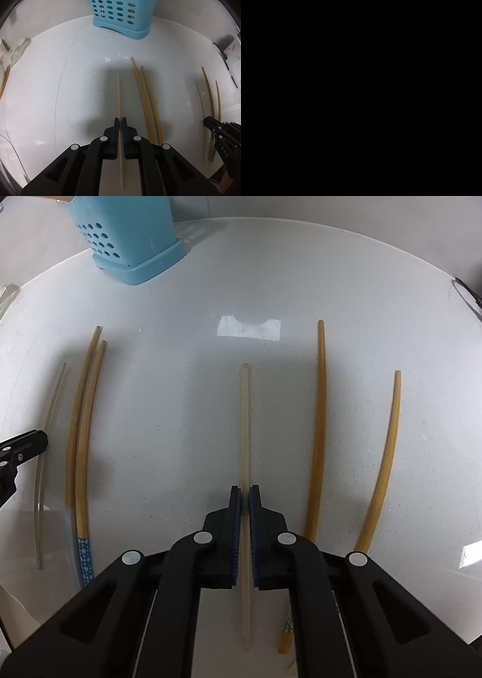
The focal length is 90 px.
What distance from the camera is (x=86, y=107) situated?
139 millimetres

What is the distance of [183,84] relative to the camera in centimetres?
15.1

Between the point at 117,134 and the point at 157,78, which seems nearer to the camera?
the point at 117,134

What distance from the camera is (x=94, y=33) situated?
18.5cm

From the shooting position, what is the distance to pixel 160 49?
6.78 inches

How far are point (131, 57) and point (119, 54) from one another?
25 millimetres

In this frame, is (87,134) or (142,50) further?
(142,50)

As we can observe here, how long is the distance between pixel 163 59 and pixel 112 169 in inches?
8.76

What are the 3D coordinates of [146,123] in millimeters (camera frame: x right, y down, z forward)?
(41, 37, 133)

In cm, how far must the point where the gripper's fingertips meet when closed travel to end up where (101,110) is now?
3.2

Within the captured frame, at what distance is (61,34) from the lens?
0.195m

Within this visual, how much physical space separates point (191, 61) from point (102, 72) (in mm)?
219

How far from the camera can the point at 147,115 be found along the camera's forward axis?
13.5cm

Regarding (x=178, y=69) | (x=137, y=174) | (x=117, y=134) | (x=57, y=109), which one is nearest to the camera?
(x=117, y=134)

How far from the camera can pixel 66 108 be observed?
0.138 metres

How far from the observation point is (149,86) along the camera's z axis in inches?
5.83

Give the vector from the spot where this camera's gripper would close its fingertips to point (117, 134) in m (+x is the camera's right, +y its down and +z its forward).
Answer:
(-0.002, 0.001, -0.041)

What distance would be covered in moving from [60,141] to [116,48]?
20.6 centimetres

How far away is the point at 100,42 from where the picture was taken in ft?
0.575

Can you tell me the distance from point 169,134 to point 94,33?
0.906 feet

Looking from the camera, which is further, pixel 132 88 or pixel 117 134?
pixel 132 88

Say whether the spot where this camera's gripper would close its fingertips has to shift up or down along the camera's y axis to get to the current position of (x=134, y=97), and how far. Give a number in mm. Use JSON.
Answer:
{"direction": "up", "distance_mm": 37}

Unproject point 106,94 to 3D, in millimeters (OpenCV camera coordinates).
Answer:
(-21, -8, 145)

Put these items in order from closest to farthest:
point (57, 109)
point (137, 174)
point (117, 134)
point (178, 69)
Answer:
point (117, 134) < point (137, 174) < point (57, 109) < point (178, 69)

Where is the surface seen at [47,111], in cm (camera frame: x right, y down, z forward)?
(-13.6, 2.3, 13.6)

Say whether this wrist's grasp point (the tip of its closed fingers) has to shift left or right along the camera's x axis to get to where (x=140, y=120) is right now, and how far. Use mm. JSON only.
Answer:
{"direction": "right", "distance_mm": 31}

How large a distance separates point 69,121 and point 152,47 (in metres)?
0.221
